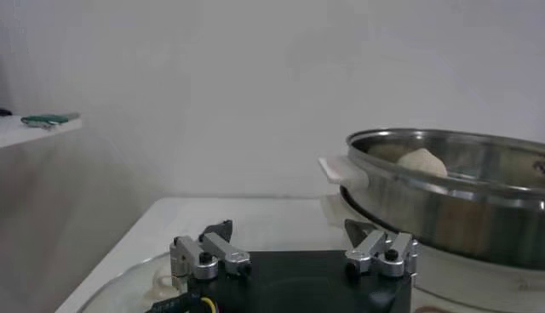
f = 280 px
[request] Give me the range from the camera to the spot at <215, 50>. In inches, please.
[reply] Its depth is about 24.8 inches.
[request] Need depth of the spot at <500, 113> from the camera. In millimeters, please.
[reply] I'd estimate 680 millimeters.
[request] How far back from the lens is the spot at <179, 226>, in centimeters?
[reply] It's roughly 57.7 centimeters from the lens.
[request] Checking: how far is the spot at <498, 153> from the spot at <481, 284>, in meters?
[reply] Looks like 0.267 meters.
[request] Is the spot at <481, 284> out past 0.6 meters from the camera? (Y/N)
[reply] N
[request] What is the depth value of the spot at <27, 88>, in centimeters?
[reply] I'd say 65.1 centimeters.
